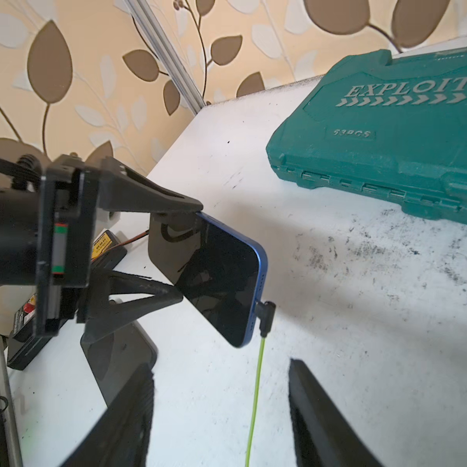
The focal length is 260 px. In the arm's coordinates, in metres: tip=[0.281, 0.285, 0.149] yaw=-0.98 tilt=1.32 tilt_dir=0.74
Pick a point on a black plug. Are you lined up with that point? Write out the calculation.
Black plug: at (264, 308)
Spot straight below the gripper: (324, 450)
Offset right in the image ≈ 0.003 m
Offset up in the image ≈ 0.053 m
Image right, in the arm's axes = (cos(yaw), sin(yaw)) = (cos(-0.98), sin(-0.98)) = (0.557, -0.830)
Image up, in the arm's axes = (-sin(yaw), cos(yaw)) = (0.830, 0.557)
Move = offset right * image right + offset up * image up = 0.003 * (0.557, -0.830) + 0.053 * (0.830, 0.557) = (0.046, 0.027) m
New position = tip + move = (0.281, 0.285) + (0.046, 0.027) = (0.327, 0.312) m
Length of the move = sqrt(0.046^2 + 0.027^2) = 0.053 m
Lined up (within 0.02 m)? 0.053 >= 0.02, so no
